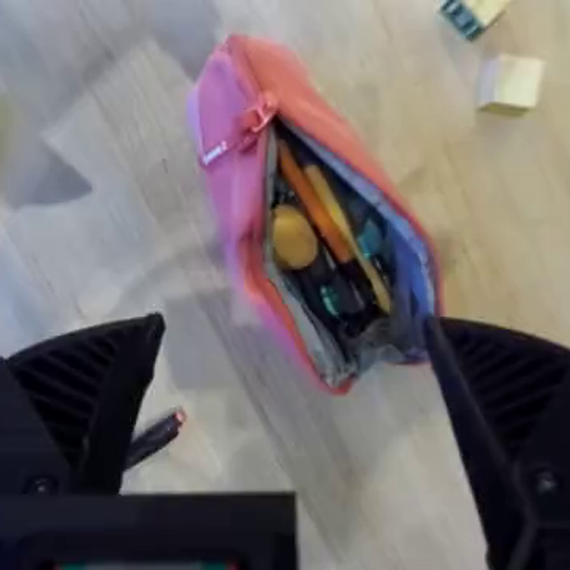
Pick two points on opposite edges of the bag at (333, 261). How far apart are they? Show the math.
Actual size ≈ 21.9 cm
Edges: (196, 82), (410, 361)
Size in the image = √((410 - 196)² + (361 - 82)²) = 352 px
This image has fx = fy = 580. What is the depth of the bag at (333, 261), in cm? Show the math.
Distance from the camera = focal length × actual size / size in the image = 580 × 21.9 / 352 = 36.1 cm
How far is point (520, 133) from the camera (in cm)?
40.4
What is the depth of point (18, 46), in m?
0.37
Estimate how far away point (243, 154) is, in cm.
31.2
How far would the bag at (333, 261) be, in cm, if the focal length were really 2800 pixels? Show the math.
Distance from the camera = focal length × actual size / size in the image = 2800 × 21.9 / 352 = 174.2 cm
